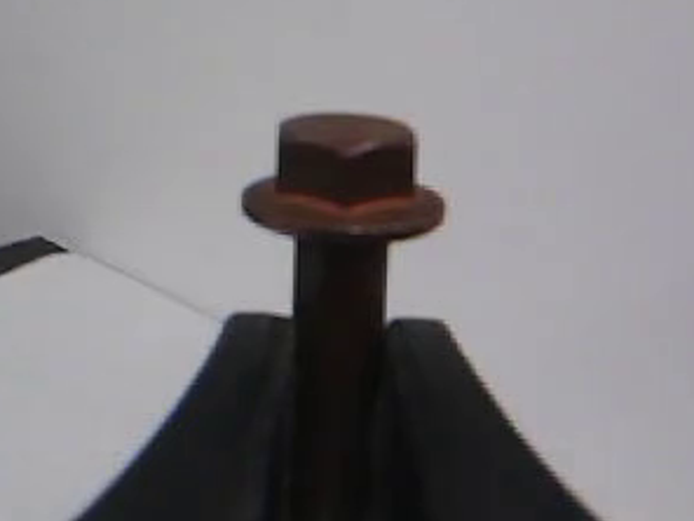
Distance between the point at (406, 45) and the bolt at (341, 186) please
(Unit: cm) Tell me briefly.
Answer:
I get 69.0 centimetres.
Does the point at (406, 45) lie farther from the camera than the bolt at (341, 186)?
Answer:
Yep.
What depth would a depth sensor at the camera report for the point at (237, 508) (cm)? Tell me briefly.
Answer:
I'd say 8.6 centimetres.
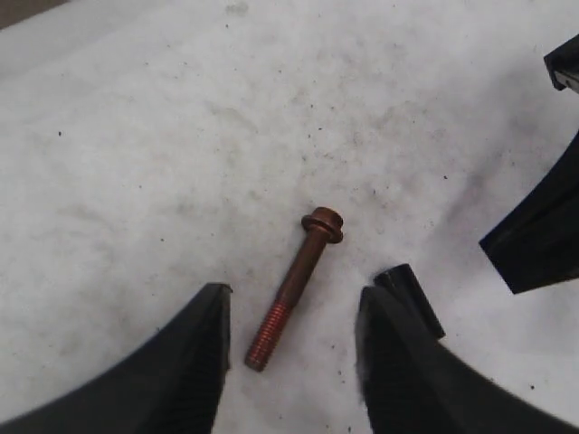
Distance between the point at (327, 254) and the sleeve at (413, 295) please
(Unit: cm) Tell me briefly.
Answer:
I get 4.2 centimetres.
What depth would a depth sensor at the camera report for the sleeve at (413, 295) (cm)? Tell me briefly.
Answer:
I'd say 19.6 centimetres.
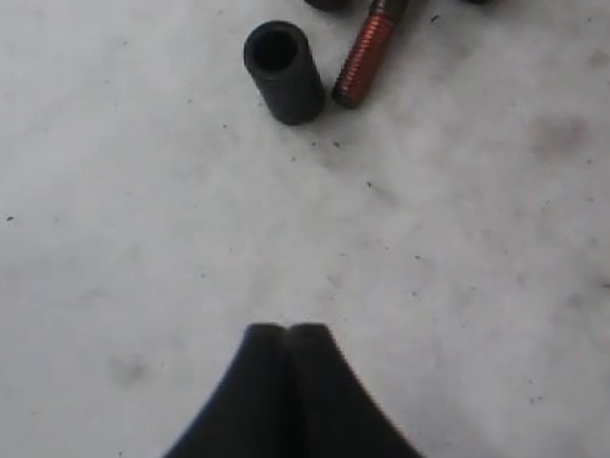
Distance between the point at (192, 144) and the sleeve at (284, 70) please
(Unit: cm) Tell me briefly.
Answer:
I get 5.0 centimetres.
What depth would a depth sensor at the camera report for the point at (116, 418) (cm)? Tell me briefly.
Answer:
I'd say 21.2 centimetres.
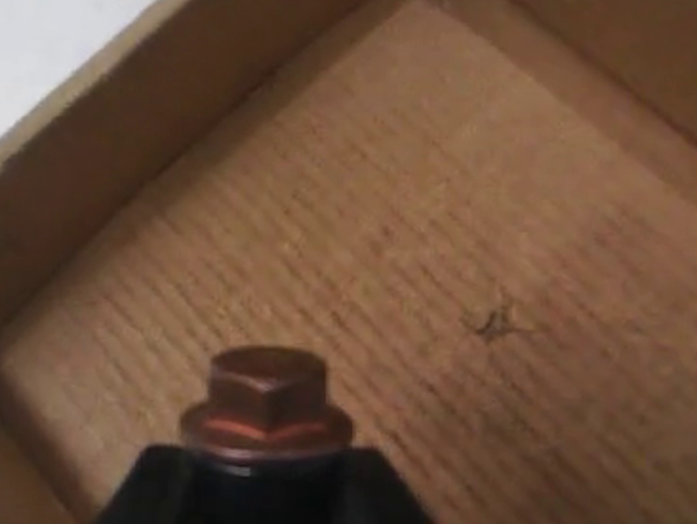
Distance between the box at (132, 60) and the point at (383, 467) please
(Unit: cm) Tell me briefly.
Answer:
I get 11.4 centimetres.
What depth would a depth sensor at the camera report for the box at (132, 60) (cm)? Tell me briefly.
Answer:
I'd say 19.0 centimetres.
